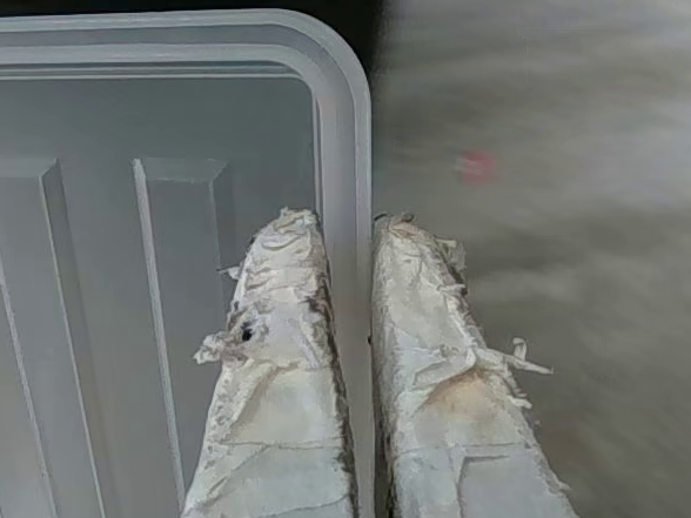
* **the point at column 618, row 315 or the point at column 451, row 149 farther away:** the point at column 451, row 149
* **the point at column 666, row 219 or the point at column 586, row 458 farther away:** the point at column 666, row 219
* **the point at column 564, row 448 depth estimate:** 31.7 inches
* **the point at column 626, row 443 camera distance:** 31.9 inches
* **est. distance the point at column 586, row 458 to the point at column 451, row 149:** 19.3 inches
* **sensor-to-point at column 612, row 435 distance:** 32.2 inches
